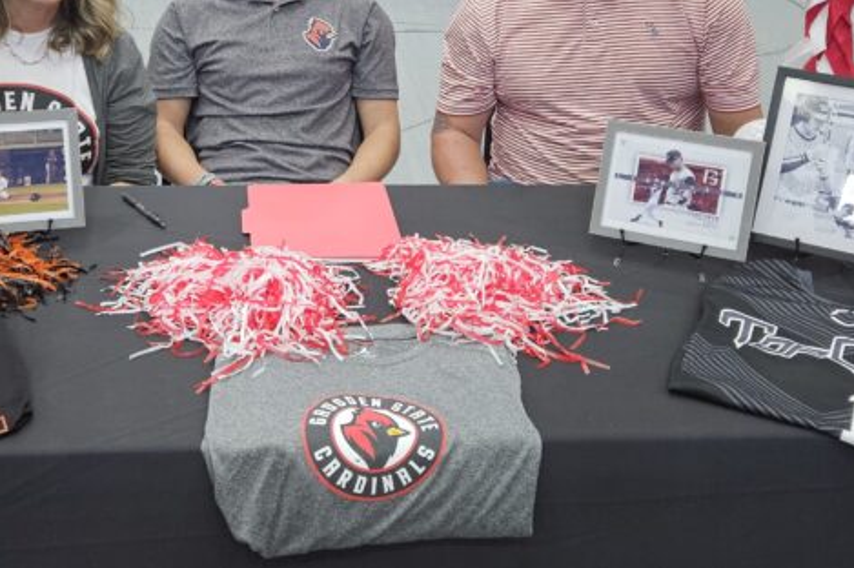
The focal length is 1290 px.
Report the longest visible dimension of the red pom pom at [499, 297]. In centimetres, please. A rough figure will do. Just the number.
34

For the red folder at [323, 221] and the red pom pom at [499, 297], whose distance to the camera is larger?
red folder

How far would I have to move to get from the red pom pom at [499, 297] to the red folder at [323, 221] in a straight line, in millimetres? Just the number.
350

